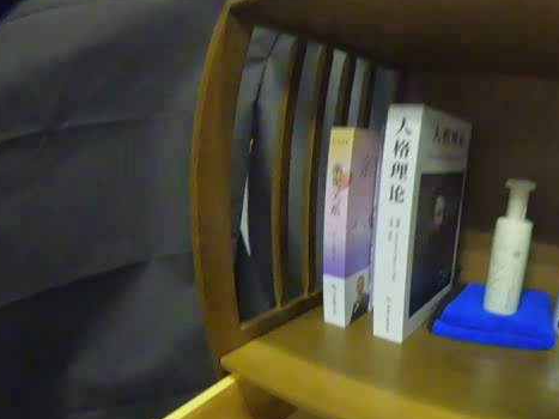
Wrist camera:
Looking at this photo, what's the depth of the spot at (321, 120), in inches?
17.7
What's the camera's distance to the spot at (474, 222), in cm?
49.9
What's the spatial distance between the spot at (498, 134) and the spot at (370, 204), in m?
0.232
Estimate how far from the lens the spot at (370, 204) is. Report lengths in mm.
410
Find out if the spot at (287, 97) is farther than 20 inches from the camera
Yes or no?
No.
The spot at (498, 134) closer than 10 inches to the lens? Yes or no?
No.
